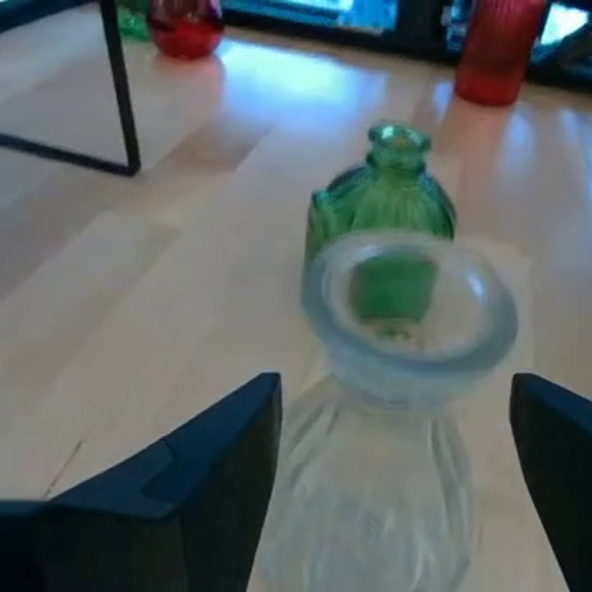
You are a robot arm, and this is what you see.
For an observer way out past the green vase near column 385, row 196 and the red vase near column 510, row 43, facing the camera, which would be the background object, the green vase near column 385, row 196 or the red vase near column 510, row 43?
Answer: the green vase
If a background remover erased everything farther away than the nearer of the green vase near column 385, row 196 and the red vase near column 510, row 43, would the green vase near column 385, row 196 be erased?
Answer: no
From the camera's perspective, if the gripper moves sideways to knock the red vase near column 510, row 43 aside, is the gripper side closest to the red vase near column 510, row 43 its left or right?
Answer: right
Drag the red vase near column 510, row 43 horizontally toward the nearest side edge of the frame. Which of its sides is at the back, left or right?
Answer: left
